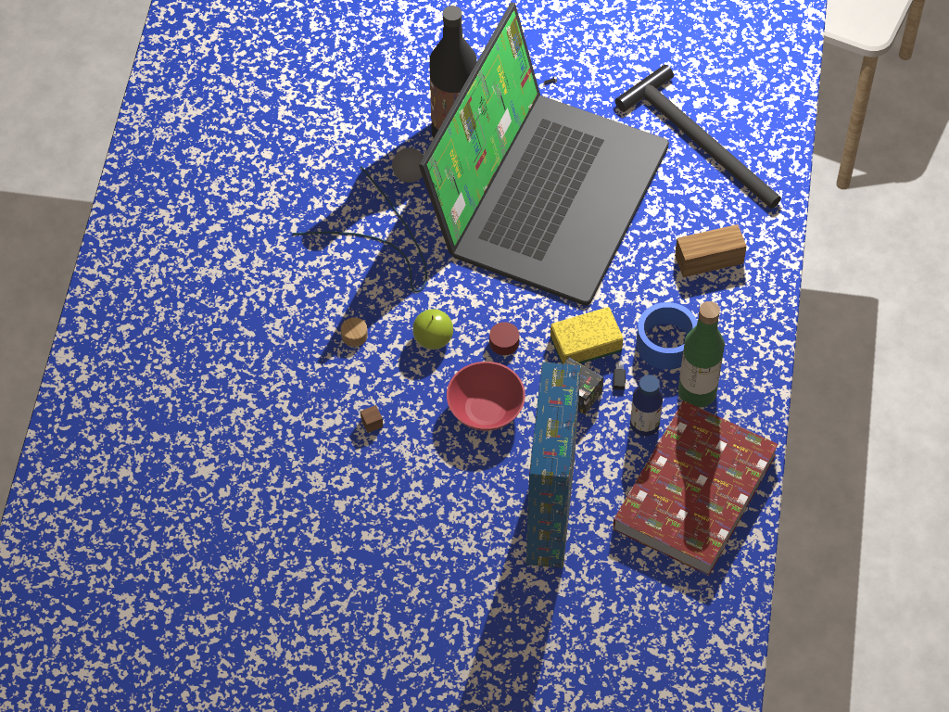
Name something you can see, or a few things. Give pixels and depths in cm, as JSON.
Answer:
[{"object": "bowl", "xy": [486, 396], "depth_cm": 364.7}, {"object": "bottle", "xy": [646, 406], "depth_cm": 354.1}]

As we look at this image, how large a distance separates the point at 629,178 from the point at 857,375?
1.005 meters

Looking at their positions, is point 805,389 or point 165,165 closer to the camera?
point 165,165

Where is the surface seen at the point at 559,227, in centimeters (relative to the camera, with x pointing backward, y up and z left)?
(-380.6, 20.7, -13.7)

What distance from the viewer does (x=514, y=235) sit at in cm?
379.7

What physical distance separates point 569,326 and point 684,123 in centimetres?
45.4

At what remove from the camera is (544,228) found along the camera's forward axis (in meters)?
3.804

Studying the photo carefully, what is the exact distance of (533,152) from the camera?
12.744ft

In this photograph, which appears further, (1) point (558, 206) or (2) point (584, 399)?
(1) point (558, 206)

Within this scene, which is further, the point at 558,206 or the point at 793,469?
the point at 793,469

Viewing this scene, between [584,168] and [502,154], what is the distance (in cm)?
13.6

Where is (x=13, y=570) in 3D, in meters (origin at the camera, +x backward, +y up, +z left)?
(-3.495, -0.318, 0.683)

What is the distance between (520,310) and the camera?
3.736 metres

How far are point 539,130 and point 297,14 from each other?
1.605ft

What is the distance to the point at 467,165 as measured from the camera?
3.752 meters

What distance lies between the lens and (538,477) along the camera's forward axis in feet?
10.725

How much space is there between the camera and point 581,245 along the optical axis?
3.787 metres

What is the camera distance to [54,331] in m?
4.722
